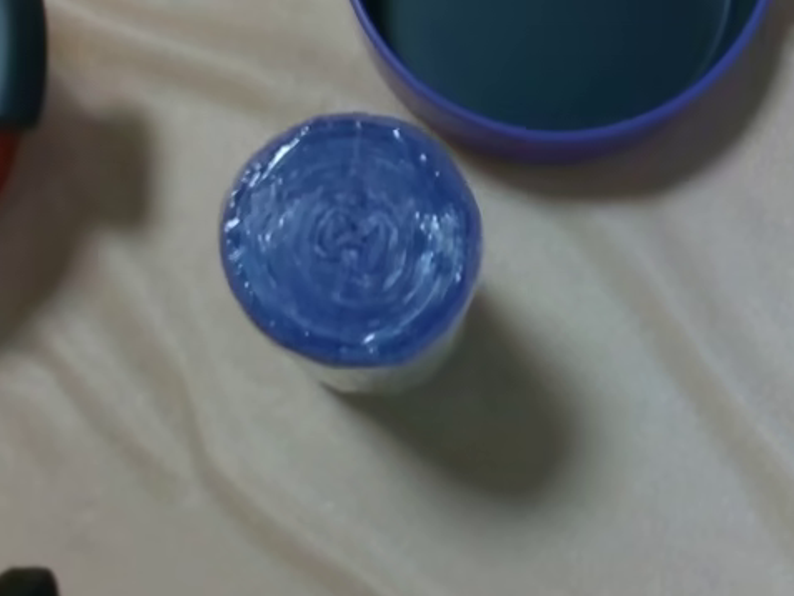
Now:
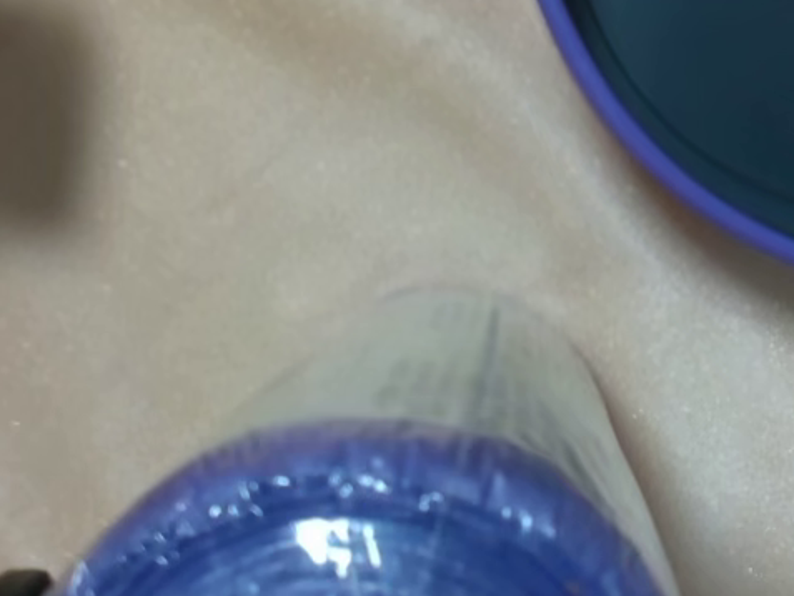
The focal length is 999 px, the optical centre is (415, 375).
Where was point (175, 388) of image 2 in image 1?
[217, 302]
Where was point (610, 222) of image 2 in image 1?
hidden
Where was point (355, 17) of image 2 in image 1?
[287, 92]
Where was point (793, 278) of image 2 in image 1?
[533, 183]
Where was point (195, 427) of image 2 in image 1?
[231, 322]
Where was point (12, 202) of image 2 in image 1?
[115, 215]
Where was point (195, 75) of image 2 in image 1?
[208, 134]
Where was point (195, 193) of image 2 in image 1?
[215, 194]
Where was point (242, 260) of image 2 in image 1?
hidden
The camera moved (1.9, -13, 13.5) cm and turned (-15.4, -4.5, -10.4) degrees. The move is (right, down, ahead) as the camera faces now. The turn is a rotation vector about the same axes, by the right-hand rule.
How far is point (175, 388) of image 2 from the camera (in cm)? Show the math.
In image 1: (217, 302)
Lens distortion: small
Without the rotation = (217, 302) rotated by (15.4, 4.5, 10.4) degrees = (330, -6)
Disparity in y = -6 - 388 = -394 px
Pixels from centre = -6 - 375 = -381 px
Depth = (focal length * move down - pixels from centre * move ahead) / disparity = (999 * (-13) - (-381) * 13.5) / (-394) = (-12987 - (-5143.5)) / (-394) = -7843.5 / (-394) = 19.9 cm
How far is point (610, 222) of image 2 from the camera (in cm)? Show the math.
In image 1: hidden, so can't triangulate
Depth by eye ≈ 18.5 cm
